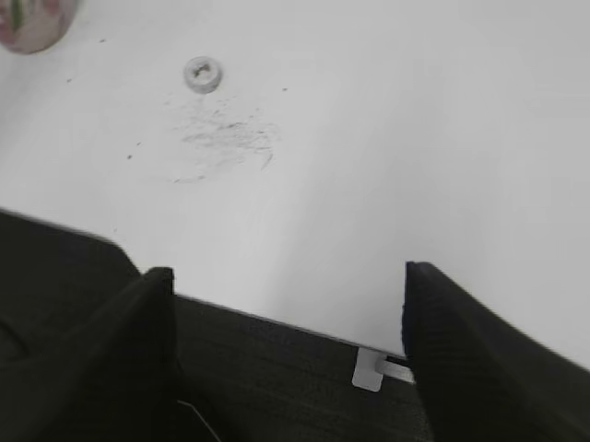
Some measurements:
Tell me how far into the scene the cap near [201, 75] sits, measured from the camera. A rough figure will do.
15 inches.

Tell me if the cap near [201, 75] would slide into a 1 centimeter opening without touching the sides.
No.

